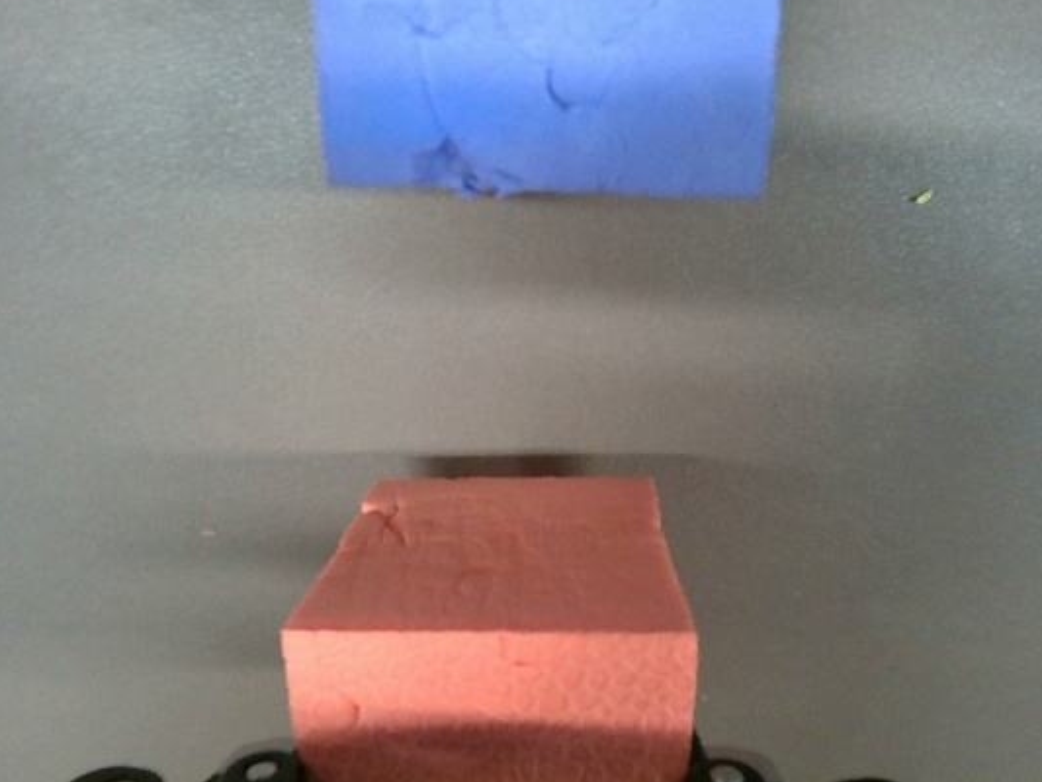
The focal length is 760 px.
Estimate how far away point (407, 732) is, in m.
0.114
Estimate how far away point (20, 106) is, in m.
0.154
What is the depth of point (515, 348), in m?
0.174
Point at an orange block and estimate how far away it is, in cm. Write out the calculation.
Position in the image: (491, 648)
Edge pixels: (290, 692), (694, 692)
Span in pixels = 694 - 290 = 404 px
Real span: about 6.0 cm
Distance from the camera = focal length * real span / span in pixels = 760 * 6.0 / 404 = 11.3 cm
